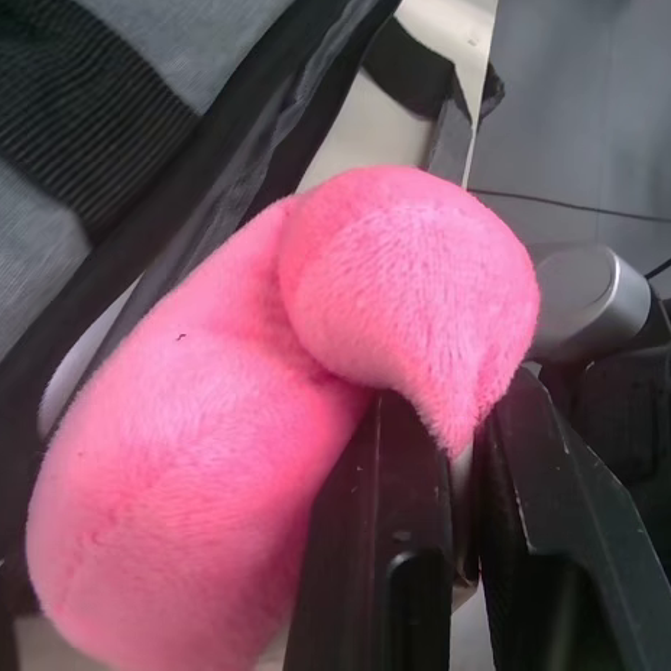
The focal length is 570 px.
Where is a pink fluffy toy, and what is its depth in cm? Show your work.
Position in the image: (190, 460)
Edges: (61, 631), (481, 205)
Apparent span = sqrt((481 - 61)^2 + (631 - 205)^2) = 598 px
Actual span ≈ 7.9 cm
Depth = focal length * actual span / apparent span = 570 * 7.9 / 598 = 7.5 cm
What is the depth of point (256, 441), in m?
0.07
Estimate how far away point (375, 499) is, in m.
0.06
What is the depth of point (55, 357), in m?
0.11
